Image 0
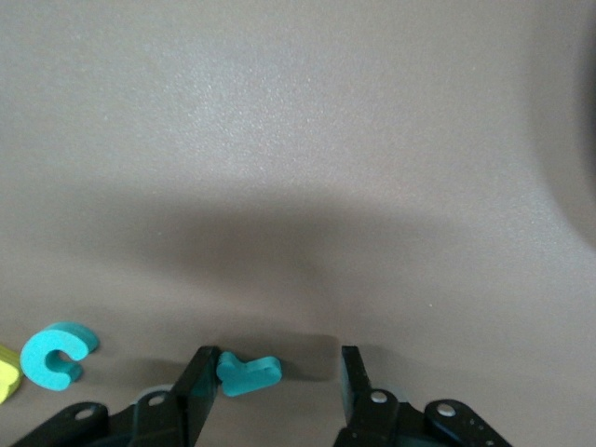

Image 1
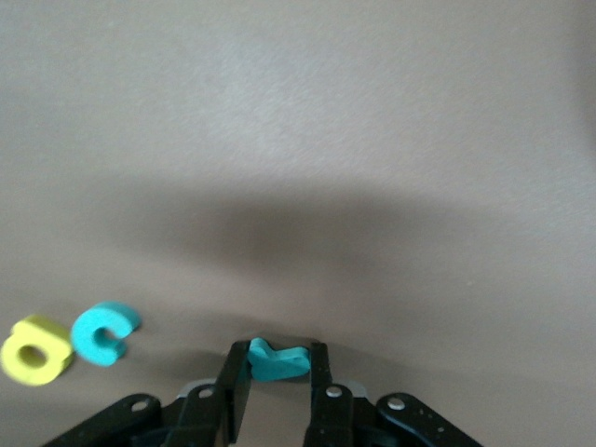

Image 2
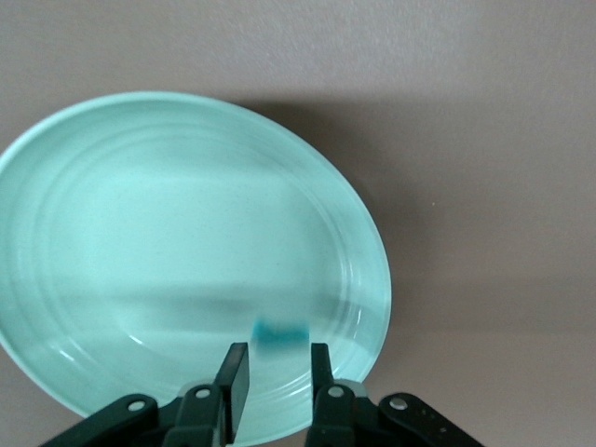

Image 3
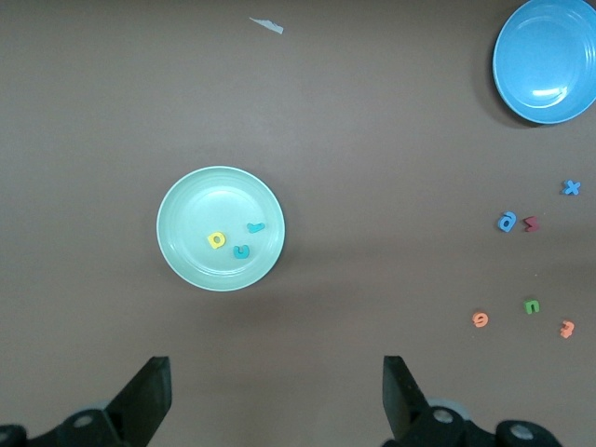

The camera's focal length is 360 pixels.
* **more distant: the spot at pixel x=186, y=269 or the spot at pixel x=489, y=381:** The spot at pixel x=489, y=381.
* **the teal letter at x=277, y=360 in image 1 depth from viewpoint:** 5.8 inches.
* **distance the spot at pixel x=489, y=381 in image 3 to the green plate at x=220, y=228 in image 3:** 22.2 inches.
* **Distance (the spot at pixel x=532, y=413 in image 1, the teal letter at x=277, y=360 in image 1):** 4.9 inches.
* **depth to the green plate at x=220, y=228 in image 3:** 23.0 inches.
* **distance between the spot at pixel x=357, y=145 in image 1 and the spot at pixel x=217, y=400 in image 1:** 4.1 inches.
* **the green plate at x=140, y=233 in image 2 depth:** 7.2 inches.
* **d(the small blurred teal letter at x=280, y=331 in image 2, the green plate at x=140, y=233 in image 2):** 3.6 inches.
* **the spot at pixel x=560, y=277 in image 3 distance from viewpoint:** 25.5 inches.
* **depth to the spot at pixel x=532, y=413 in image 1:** 6.6 inches.
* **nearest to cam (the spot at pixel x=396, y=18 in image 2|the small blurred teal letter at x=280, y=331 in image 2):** The spot at pixel x=396, y=18 in image 2.
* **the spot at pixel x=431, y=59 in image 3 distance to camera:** 22.8 inches.
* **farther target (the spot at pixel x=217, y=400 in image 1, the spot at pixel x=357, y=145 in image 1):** The spot at pixel x=357, y=145 in image 1.
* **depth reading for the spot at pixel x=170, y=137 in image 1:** 5.6 inches.
